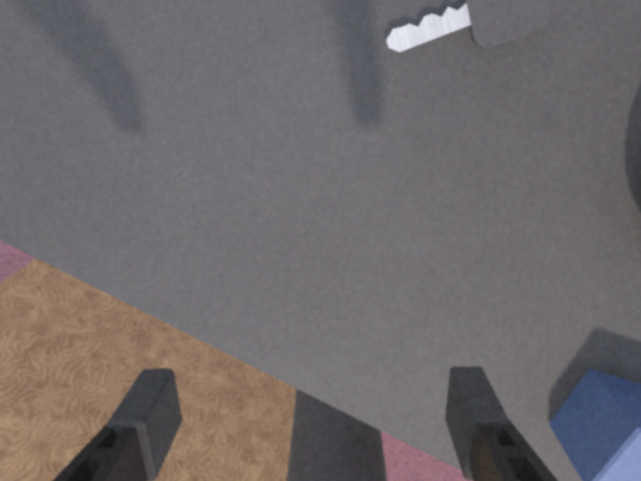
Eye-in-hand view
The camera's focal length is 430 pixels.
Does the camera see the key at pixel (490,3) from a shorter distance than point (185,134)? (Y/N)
Y.
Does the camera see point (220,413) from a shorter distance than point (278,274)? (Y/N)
N.
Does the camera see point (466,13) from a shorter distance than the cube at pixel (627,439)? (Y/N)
Y.
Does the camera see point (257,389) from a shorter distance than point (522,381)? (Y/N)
N.
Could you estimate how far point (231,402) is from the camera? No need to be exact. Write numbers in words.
Sixty-four centimetres.
